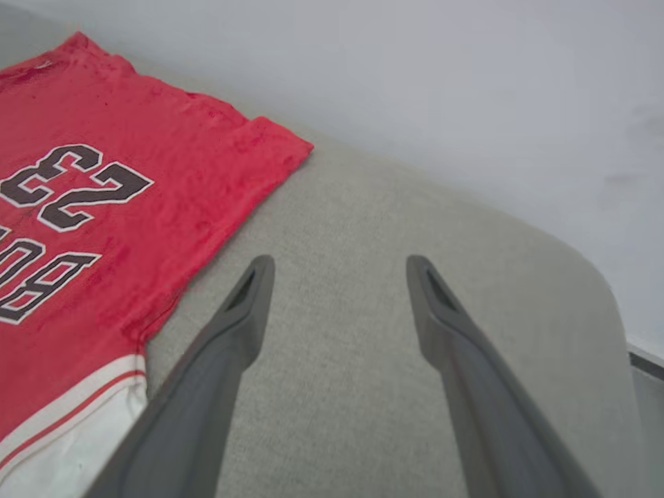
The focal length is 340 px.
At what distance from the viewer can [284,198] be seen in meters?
0.329

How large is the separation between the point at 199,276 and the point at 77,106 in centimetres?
25.4

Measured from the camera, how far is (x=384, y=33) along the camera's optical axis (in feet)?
1.563

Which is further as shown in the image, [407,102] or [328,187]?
[407,102]

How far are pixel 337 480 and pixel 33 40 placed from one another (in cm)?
60.7

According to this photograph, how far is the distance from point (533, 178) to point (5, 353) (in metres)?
0.648

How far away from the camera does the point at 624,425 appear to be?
27.3 cm

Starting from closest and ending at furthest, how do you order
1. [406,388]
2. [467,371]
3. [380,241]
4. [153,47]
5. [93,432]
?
[467,371]
[93,432]
[406,388]
[380,241]
[153,47]

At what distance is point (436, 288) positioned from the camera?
93 millimetres

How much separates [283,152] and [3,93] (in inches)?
11.75

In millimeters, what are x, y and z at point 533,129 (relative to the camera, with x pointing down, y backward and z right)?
(-176, -484, 297)

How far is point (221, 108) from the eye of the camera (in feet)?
1.307

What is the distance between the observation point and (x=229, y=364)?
75 millimetres

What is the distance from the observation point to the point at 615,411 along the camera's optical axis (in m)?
0.279

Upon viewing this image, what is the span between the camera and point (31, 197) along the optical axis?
0.269m

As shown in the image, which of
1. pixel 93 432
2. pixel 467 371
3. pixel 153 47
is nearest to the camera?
pixel 467 371

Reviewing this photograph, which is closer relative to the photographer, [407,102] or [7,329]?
[7,329]

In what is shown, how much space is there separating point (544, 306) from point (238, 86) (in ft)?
1.998

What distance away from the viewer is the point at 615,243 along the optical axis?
548mm

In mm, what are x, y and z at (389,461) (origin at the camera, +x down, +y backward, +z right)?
(140, -219, 38)

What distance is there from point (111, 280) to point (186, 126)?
197 mm

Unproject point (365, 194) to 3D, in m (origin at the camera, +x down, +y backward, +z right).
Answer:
(-0.059, -0.363, 0.036)

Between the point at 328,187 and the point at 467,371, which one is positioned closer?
the point at 467,371
